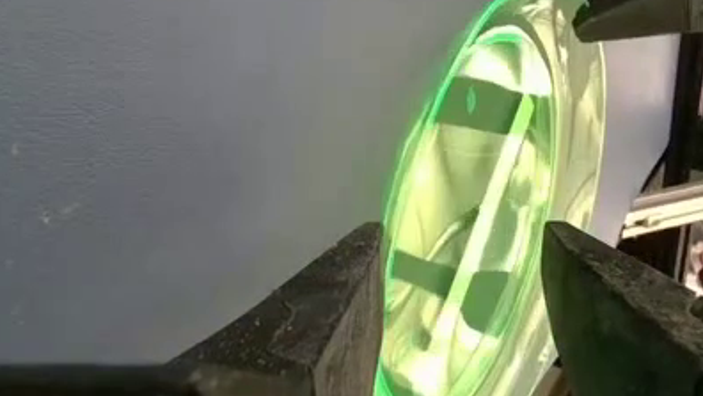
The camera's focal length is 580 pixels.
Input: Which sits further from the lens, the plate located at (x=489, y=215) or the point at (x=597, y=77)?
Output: the point at (x=597, y=77)
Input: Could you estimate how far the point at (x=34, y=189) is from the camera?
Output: 7.0 centimeters
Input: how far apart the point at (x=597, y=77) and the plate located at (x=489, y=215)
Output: 9.6 centimeters
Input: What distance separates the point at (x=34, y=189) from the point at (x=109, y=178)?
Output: 0.8 centimeters
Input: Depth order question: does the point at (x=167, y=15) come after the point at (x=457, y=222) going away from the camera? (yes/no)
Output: no
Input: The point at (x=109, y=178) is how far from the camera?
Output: 7.6 centimeters
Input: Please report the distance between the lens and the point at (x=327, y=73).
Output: 10.8 centimeters
